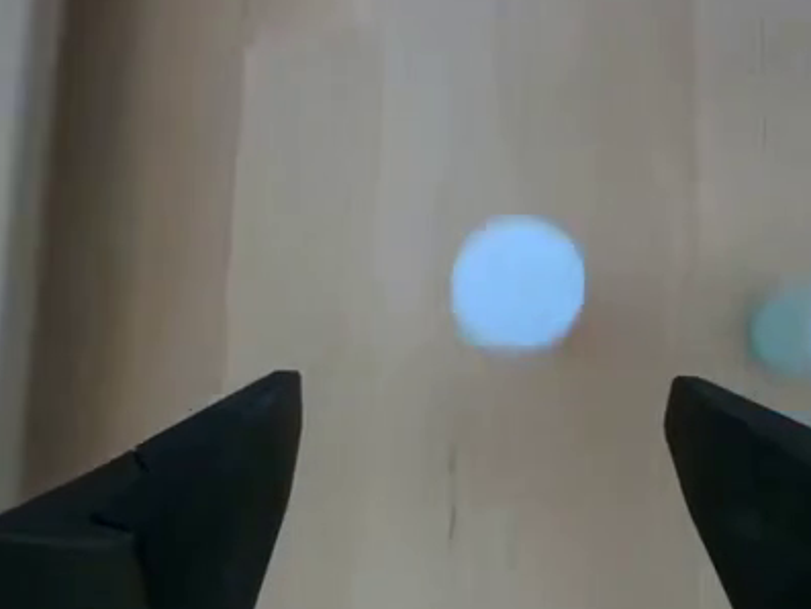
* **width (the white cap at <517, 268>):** 25 mm
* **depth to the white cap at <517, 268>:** 129 mm
